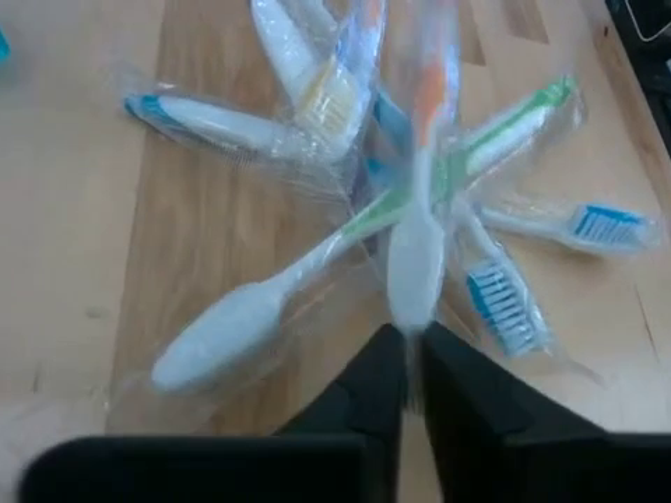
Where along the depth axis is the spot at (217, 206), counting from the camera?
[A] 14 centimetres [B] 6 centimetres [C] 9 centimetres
A
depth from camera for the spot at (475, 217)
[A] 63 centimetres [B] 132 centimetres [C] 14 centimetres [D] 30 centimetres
C
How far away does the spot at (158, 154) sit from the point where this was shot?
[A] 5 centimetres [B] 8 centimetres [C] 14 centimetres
C
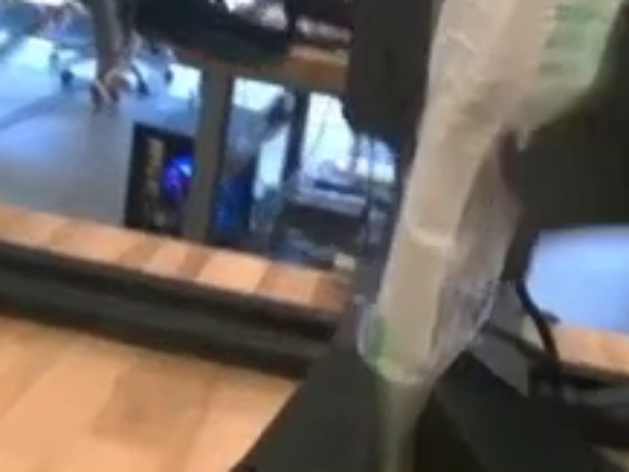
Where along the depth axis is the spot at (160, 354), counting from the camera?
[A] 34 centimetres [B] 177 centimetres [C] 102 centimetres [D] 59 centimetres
D
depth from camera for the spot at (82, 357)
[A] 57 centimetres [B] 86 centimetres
A
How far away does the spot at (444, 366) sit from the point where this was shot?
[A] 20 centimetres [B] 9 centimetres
B
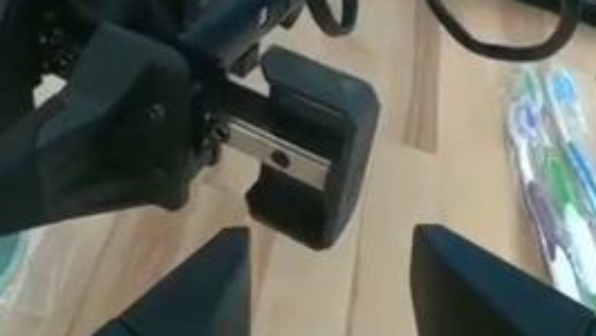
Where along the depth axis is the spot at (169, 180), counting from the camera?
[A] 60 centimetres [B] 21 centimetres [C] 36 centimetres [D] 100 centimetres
B
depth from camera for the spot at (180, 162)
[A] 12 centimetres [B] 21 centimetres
B
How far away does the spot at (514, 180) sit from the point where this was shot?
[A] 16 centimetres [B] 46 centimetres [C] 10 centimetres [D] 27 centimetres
B
